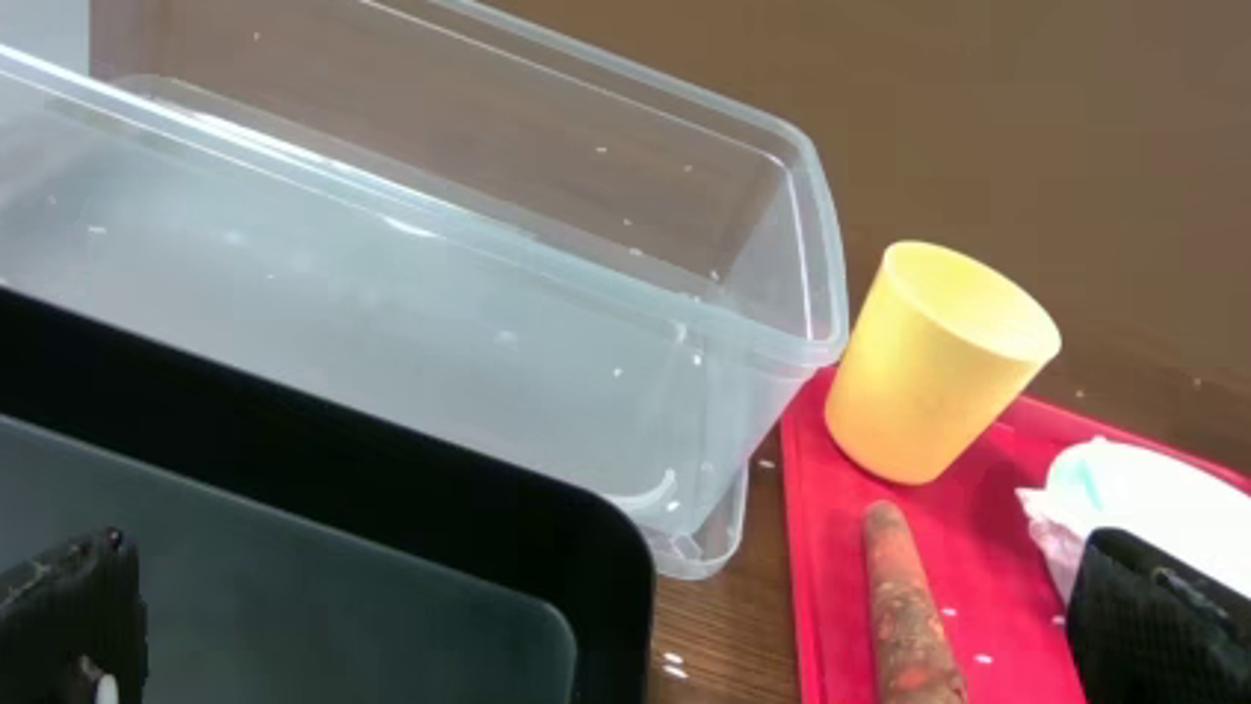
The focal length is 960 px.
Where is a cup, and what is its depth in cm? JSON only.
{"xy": [938, 356], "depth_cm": 36.9}
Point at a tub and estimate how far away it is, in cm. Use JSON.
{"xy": [320, 208], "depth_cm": 28.5}
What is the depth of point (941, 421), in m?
0.386
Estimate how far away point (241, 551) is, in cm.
27.6
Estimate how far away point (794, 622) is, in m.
0.327
